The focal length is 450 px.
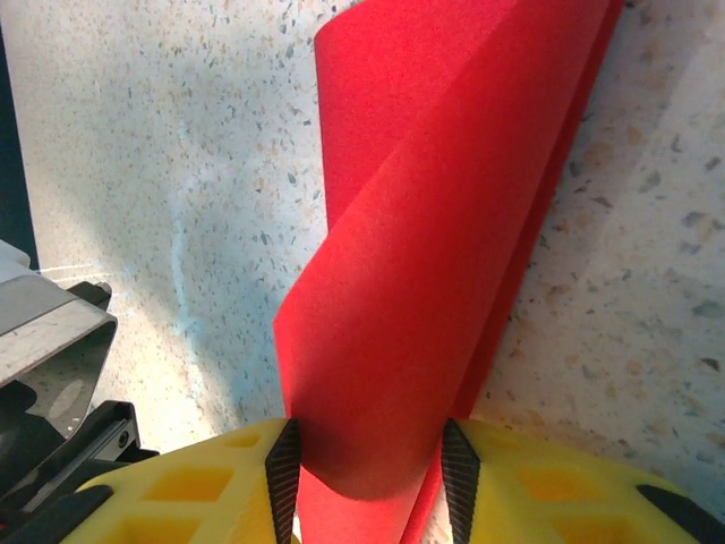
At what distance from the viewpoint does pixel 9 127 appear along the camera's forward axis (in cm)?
55.0

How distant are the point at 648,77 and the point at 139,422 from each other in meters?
0.350

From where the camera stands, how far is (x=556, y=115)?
63 millimetres

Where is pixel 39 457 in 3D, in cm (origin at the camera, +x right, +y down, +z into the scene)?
(-9.1, 5.1, 12.3)

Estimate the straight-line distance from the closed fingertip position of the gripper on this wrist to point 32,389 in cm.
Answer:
7.6

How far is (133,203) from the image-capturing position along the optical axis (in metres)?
0.247

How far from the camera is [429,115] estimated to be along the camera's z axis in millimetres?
63

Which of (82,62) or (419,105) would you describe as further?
(82,62)

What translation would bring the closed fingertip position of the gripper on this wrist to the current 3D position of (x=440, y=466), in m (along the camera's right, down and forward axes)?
(0.015, 0.007, 0.005)

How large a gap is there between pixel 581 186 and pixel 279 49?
0.096m

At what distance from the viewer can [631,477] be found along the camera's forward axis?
6.3cm

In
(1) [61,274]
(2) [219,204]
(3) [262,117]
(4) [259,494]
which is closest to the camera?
(4) [259,494]

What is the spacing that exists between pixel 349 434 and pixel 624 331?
52 millimetres

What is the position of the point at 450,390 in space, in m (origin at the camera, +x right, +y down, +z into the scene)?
(0.016, 0.021, 0.082)

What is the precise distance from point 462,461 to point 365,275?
1.43 inches

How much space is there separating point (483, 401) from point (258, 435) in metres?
0.048

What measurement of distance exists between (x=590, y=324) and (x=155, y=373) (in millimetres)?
258

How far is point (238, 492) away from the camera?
0.061 metres

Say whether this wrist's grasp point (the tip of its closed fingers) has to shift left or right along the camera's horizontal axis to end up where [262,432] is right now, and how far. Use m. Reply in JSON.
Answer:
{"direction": "left", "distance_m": 0.020}

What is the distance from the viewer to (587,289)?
0.251ft

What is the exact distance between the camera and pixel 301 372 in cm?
8.6

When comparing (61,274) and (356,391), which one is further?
(61,274)

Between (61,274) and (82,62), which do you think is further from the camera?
(61,274)

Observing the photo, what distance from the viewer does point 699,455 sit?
0.224 feet

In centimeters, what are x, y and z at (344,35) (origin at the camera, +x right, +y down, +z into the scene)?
(-0.4, -4.5, 8.2)

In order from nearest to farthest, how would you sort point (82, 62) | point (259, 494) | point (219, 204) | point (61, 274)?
point (259, 494), point (219, 204), point (82, 62), point (61, 274)

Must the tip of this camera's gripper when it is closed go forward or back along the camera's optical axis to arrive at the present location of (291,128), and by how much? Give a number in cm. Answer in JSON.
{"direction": "forward", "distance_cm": 3.7}
